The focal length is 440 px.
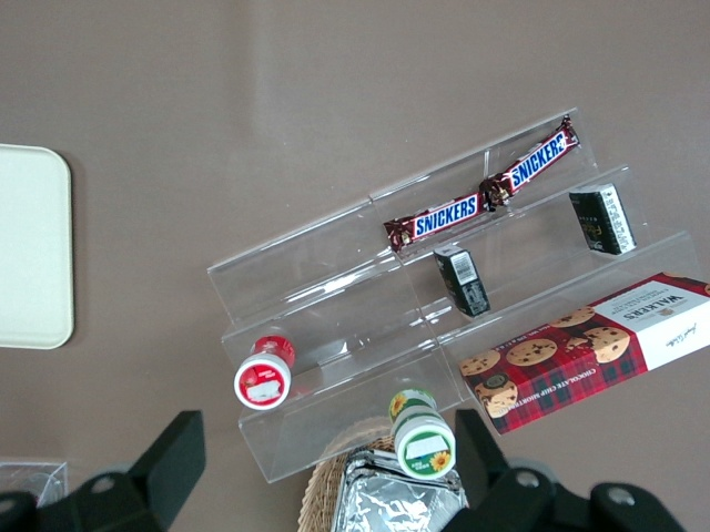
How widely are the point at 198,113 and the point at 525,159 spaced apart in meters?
0.405

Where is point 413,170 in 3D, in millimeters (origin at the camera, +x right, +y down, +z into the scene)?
(67, -122, 578)

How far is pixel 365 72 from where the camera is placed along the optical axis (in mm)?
558

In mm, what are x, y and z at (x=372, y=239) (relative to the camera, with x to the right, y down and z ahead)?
(14, -30, 584)

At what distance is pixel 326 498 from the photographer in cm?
57.4

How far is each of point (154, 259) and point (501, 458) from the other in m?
0.558

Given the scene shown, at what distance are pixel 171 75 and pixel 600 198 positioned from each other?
1.710 ft

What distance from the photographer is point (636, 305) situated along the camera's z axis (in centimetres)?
41.0

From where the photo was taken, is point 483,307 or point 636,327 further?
point 483,307

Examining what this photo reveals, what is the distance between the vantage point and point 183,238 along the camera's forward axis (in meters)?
0.572

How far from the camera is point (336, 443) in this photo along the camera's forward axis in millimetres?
496

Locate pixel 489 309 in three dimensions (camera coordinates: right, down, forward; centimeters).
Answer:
(14.5, 5.4, 49.9)

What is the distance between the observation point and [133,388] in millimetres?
594

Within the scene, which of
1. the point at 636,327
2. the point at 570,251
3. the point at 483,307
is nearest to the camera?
the point at 636,327

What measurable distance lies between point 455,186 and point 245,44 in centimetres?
31.9

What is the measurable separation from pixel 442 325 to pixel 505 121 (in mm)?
283

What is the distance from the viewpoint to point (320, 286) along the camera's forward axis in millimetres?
585

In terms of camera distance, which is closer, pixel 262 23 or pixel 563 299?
pixel 563 299

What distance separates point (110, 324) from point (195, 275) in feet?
0.426

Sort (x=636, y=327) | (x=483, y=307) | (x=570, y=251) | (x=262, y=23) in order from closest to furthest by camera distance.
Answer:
(x=636, y=327) < (x=483, y=307) < (x=262, y=23) < (x=570, y=251)

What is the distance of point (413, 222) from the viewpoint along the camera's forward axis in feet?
1.667

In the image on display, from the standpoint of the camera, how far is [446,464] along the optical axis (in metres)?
0.345

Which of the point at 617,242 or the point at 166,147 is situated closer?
the point at 617,242
